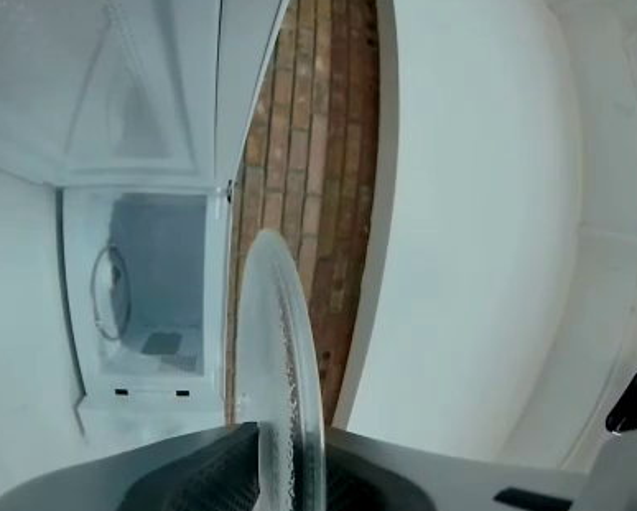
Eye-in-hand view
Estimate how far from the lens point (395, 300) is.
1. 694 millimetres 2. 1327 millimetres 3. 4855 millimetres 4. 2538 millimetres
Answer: 1.
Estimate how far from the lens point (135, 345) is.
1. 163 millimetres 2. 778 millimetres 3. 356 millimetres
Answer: 3.
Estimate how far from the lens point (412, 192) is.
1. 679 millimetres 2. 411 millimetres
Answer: 1.
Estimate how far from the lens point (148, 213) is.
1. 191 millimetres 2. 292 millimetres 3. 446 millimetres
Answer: 3.
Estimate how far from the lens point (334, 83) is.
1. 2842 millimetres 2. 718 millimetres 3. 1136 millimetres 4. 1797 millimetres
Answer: 2.
